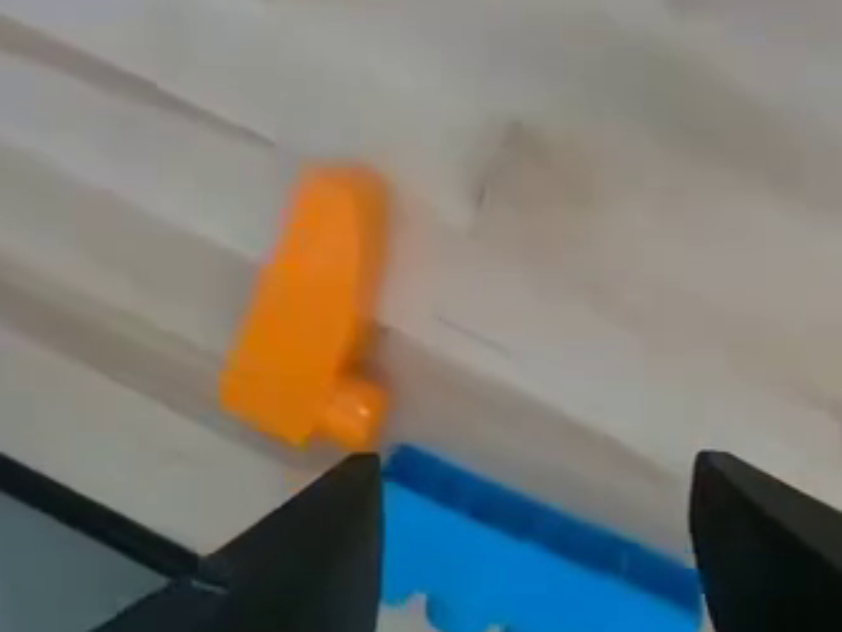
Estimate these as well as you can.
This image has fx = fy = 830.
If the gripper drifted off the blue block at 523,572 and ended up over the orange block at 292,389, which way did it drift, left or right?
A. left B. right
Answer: A
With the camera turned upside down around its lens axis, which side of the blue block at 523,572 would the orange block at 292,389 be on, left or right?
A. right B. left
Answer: A
